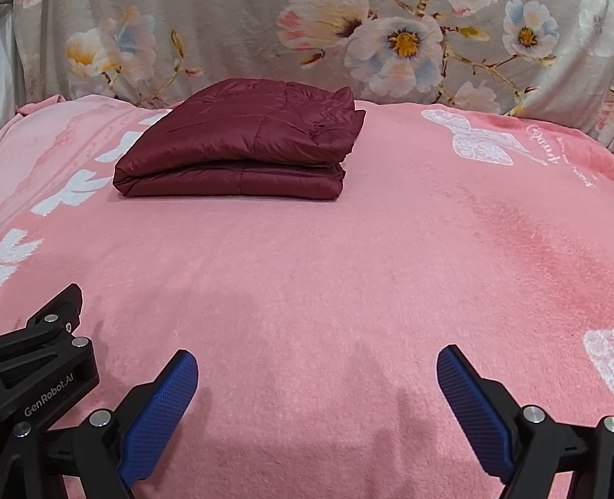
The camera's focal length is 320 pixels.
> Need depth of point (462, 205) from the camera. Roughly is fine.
12 in
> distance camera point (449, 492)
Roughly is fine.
4 in
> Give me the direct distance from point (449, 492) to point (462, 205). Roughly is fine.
11 in
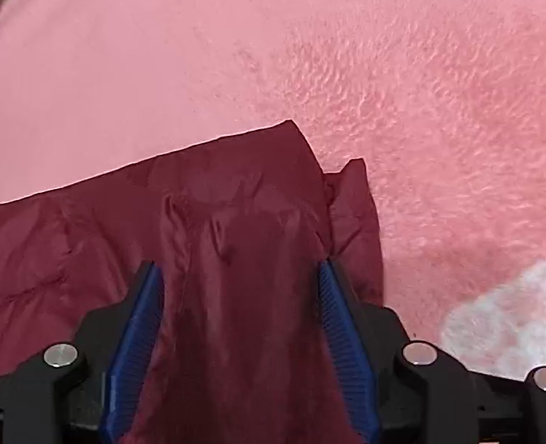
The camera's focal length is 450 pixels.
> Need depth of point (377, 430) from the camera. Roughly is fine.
3 in
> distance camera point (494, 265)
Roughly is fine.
7 in
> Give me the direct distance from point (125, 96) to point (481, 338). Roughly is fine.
12 in
